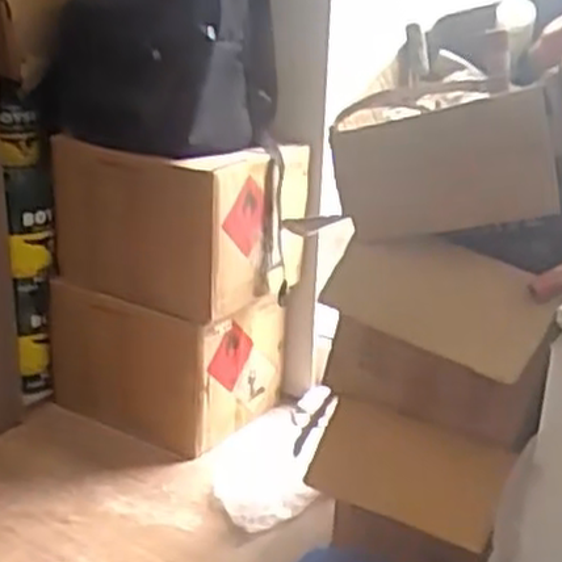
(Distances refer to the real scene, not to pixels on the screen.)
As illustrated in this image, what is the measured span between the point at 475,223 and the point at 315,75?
42.8 centimetres

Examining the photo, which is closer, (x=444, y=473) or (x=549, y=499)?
(x=549, y=499)

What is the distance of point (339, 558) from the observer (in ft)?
4.28

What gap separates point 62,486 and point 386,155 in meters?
0.78

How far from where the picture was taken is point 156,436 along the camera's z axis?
157.9cm

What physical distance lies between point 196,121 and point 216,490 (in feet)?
1.91

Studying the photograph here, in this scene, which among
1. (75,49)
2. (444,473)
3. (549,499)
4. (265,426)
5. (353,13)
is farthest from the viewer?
(265,426)

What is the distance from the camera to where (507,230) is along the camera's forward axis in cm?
106.1

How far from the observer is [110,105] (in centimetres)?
143.7

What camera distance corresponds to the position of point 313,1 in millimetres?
1253

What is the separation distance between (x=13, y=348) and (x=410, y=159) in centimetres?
87.1

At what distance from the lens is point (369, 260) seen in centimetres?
112.1

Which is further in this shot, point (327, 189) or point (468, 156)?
point (327, 189)

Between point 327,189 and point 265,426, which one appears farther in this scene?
point 265,426

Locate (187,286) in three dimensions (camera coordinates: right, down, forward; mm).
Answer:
(-148, 10, 1437)

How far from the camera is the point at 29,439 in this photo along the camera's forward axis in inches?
63.17

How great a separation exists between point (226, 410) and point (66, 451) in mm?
303

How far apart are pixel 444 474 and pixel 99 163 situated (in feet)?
2.38

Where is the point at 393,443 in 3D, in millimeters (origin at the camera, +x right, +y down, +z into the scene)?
(146, 213, 1205)

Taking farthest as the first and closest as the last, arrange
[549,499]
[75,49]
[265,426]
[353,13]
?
[265,426]
[75,49]
[353,13]
[549,499]

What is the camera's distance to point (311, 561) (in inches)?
51.08

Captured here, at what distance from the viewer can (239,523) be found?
1392 mm

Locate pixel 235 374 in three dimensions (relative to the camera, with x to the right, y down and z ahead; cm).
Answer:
(-7.9, 16.2, 157.7)
